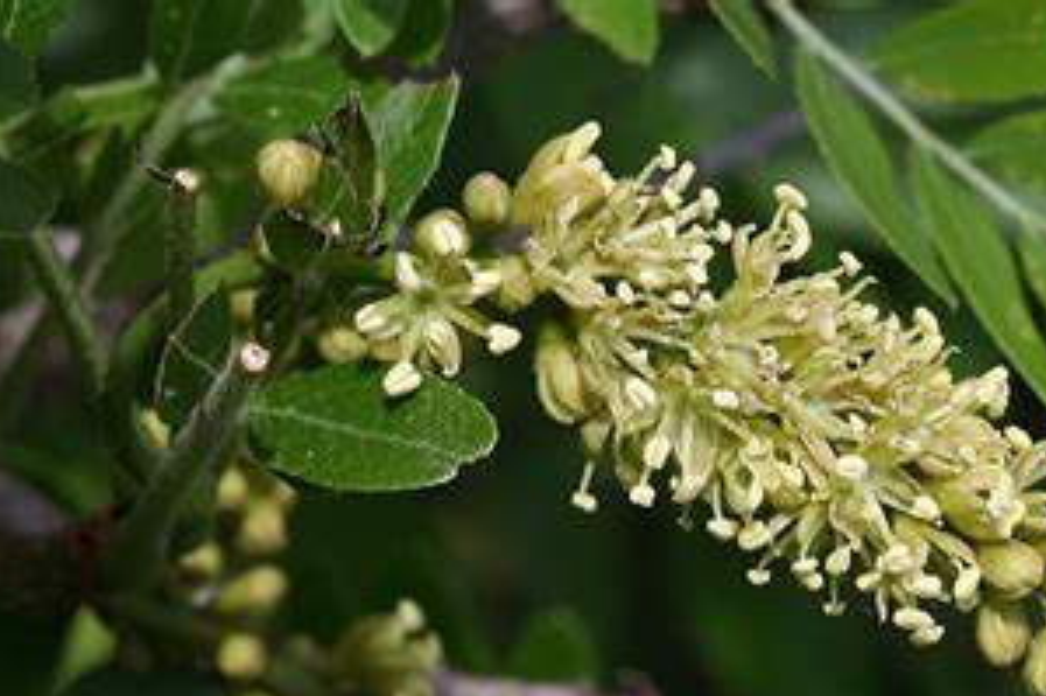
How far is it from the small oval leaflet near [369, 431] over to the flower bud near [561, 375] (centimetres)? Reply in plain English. From the small oval leaflet near [369, 431] to the flower bud near [561, 375] it is 1.3 centimetres.
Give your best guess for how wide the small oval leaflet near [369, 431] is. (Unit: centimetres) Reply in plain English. From the image, the width of the small oval leaflet near [369, 431] is estimated at 0.8 centimetres.
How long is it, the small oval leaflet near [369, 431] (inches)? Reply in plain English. From one end to the other, the small oval leaflet near [369, 431] is roughly 0.6 inches.
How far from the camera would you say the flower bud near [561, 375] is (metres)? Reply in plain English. The distance from the camera to the flower bud near [561, 375] is 0.275 metres.
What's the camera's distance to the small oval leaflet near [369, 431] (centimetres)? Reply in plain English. Along the camera's viewing axis, the small oval leaflet near [369, 431] is 27.1 centimetres out.
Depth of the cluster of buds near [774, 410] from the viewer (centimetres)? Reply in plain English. From where the picture was taken, the cluster of buds near [774, 410] is about 27.4 centimetres away.
